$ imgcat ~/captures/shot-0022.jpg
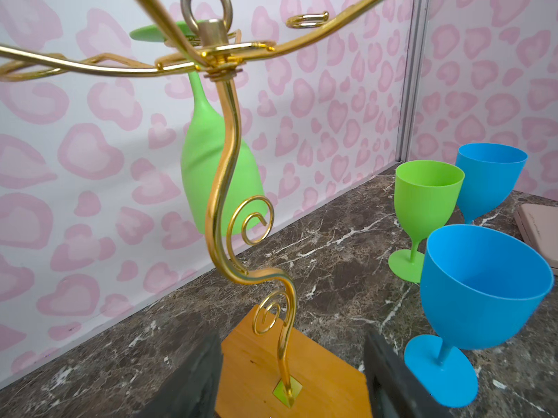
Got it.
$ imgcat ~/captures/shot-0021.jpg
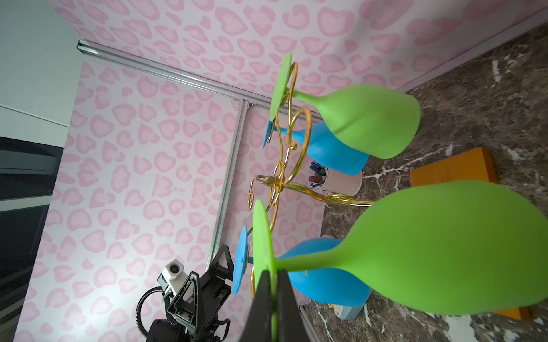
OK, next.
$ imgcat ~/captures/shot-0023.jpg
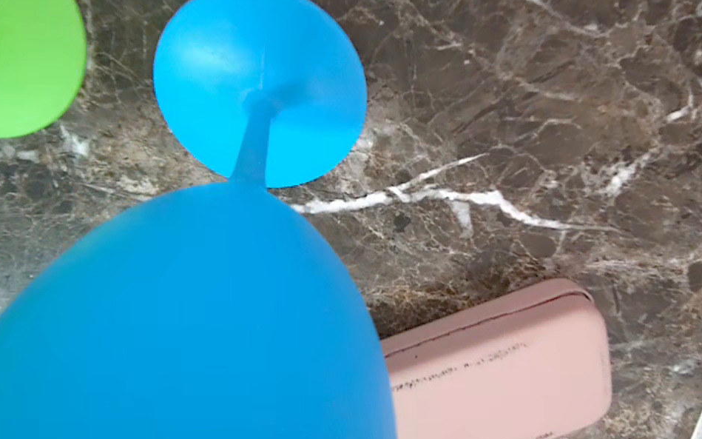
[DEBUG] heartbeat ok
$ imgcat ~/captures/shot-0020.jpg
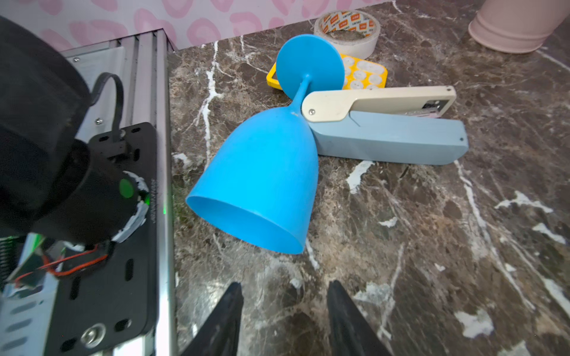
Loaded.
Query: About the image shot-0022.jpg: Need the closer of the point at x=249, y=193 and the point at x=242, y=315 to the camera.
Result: point at x=249, y=193
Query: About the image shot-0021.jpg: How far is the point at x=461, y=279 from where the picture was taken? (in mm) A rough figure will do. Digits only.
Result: 100
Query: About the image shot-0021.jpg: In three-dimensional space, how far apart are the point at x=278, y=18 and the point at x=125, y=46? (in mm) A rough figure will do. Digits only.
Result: 542
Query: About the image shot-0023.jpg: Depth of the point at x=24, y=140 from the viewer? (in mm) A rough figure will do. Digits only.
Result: 211
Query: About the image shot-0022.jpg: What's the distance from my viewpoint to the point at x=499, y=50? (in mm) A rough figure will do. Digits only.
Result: 520
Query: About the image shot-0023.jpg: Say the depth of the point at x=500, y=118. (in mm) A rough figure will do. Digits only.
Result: 223
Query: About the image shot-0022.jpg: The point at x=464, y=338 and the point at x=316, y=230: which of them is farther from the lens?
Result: point at x=316, y=230
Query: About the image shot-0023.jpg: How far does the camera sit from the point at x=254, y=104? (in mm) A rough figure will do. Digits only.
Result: 173
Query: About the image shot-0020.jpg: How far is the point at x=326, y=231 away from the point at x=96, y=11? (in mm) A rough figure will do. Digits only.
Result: 455
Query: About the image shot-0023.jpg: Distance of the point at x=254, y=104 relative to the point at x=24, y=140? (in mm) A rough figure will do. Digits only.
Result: 105
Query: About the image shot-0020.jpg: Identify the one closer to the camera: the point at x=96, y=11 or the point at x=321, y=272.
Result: point at x=321, y=272
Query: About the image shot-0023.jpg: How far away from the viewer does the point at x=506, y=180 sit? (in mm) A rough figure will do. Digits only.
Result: 233
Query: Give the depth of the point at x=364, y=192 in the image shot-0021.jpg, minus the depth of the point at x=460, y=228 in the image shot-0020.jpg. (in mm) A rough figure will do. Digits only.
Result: 383
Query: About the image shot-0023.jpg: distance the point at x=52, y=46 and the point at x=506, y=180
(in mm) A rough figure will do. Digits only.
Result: 195
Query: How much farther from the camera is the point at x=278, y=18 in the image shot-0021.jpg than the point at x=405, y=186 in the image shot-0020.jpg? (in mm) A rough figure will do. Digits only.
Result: 217
